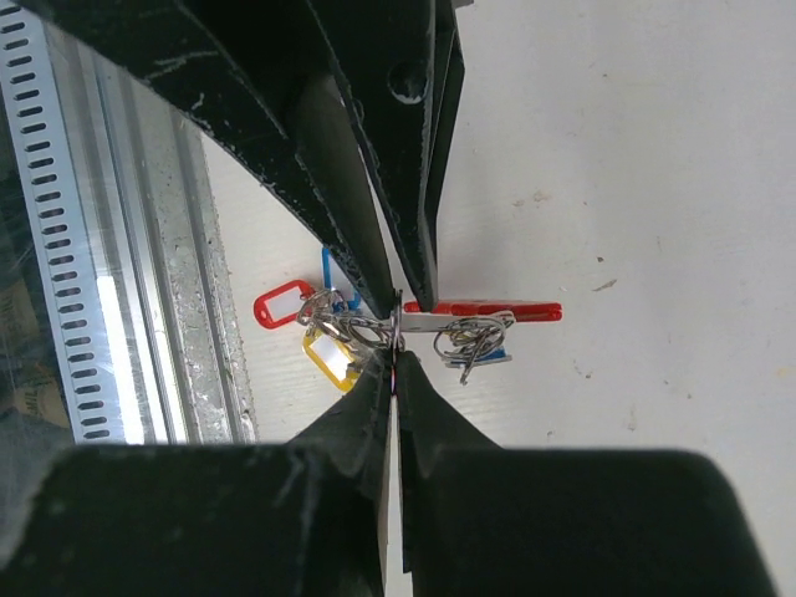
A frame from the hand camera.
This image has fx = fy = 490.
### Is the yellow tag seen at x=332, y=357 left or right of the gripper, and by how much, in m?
0.041 metres to the left

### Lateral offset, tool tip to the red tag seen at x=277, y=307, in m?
0.076 metres to the left

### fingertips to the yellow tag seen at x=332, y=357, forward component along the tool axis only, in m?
0.087 metres

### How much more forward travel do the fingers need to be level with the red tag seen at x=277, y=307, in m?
0.111 metres

